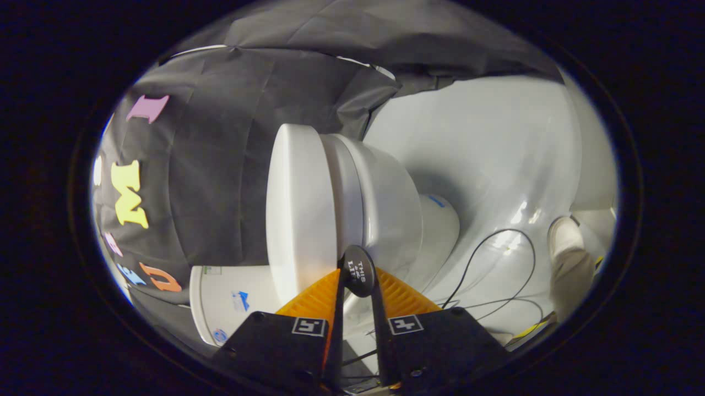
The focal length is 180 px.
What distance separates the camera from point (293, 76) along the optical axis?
0.578 meters

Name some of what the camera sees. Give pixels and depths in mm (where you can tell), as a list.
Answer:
- white plastic toilet lid [301, 209]: 129 mm
- glossy white floor [495, 154]: 361 mm
- white ceramic toilet bowl [385, 204]
- white ceramic toilet tank [231, 302]: 308 mm
- black cloth booth wall [220, 165]: 641 mm

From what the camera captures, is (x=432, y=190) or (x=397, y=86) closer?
(x=432, y=190)

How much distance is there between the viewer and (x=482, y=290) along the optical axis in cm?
33.4

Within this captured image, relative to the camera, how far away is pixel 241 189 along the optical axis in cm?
76.4

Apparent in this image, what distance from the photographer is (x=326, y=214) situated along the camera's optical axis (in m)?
0.136

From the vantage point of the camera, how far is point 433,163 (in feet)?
1.787

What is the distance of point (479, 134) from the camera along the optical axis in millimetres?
400

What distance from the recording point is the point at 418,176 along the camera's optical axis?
23.29 inches

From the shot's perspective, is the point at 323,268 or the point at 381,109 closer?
the point at 323,268

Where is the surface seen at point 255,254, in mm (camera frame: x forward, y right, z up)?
(954, -652, -394)

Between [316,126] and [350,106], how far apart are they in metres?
0.222

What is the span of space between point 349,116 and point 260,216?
2.641 feet

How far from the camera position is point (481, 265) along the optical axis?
0.366 meters

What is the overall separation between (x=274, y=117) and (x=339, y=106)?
1.152 feet

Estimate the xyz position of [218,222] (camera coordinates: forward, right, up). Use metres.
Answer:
(0.732, -0.753, -0.134)
